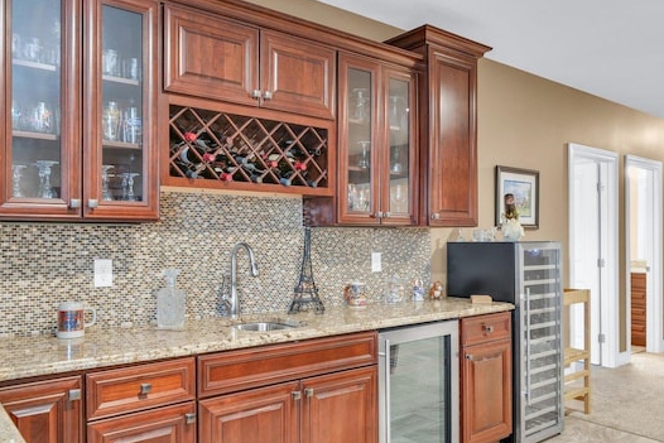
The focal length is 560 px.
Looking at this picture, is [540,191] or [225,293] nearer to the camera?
[225,293]

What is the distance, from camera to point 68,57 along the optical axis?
2.15 metres

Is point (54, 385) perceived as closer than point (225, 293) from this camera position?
Yes

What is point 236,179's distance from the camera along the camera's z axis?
8.67 feet

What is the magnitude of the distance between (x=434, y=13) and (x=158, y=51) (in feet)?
5.88

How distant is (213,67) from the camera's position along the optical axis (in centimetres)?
250

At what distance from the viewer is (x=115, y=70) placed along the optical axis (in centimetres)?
228

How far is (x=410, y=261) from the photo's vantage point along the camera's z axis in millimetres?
3655

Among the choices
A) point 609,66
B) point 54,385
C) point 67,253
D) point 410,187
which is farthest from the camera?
point 609,66

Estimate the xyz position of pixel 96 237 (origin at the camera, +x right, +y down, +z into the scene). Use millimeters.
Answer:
(-1041, 73, 2497)

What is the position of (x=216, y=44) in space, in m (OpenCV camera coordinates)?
(-0.51, -0.79, 2.51)

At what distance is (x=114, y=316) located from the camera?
2.52 m

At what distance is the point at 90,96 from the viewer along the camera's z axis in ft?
7.18

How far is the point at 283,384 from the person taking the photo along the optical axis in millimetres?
2341

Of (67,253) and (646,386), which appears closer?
(67,253)

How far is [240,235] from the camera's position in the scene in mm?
2913

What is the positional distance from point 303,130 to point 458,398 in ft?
5.51

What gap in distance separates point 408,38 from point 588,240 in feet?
10.7

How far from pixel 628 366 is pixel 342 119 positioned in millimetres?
4270

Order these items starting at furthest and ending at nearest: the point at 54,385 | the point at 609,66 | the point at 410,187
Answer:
the point at 609,66, the point at 410,187, the point at 54,385

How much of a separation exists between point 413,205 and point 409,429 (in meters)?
1.24

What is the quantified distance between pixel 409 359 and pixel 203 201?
1.32 metres

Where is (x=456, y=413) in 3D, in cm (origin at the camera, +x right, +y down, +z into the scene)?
(68, 105, 302)
